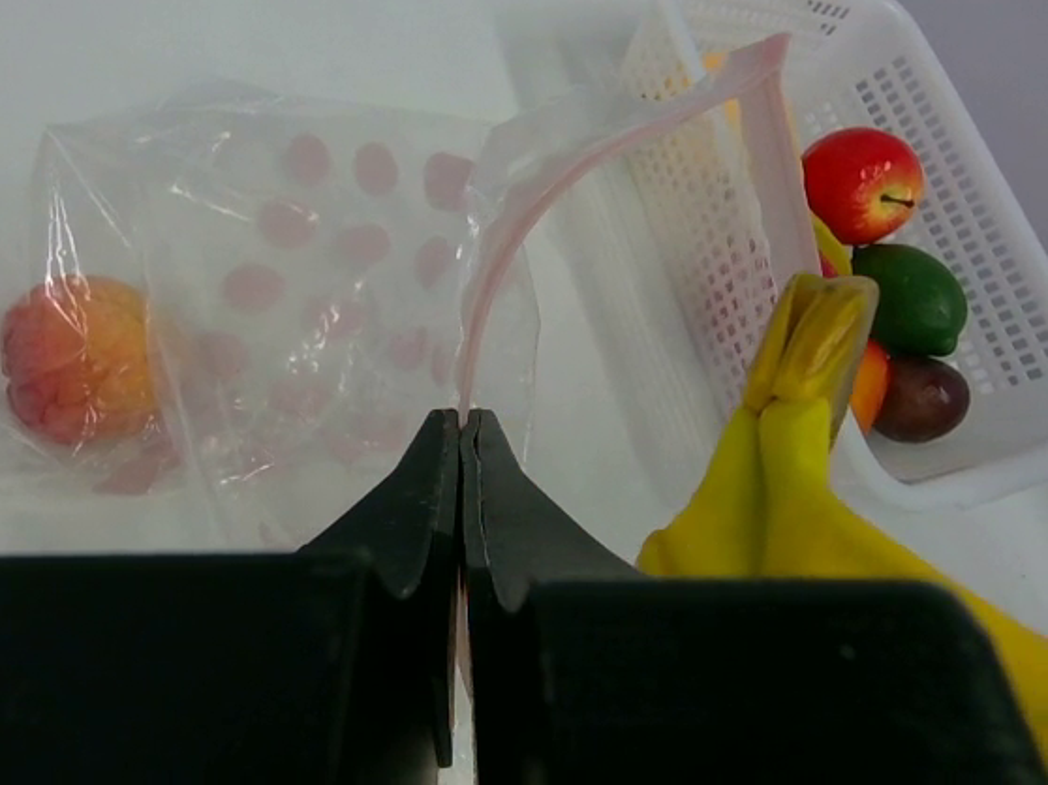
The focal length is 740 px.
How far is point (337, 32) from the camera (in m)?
0.432
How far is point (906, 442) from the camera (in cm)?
46.9
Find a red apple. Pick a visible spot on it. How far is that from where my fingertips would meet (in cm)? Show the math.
Where the fingertips would meet: pixel (461, 430), depth ≈ 14.9 cm
Red apple: pixel (863, 169), depth ≈ 48.5 cm
Ahead = object depth − fingertip depth = 48.5 − 14.9 = 33.6 cm
Right of the fingertips ≈ 27.0 cm
Down from the fingertips ≈ -13.0 cm
Straight-line distance = √(ahead² + right² + down²) = √(33.6² + 27.0² + (-13.0)²) = 45.0 cm
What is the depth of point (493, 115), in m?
0.460
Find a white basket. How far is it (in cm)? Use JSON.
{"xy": [863, 62], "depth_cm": 54.8}
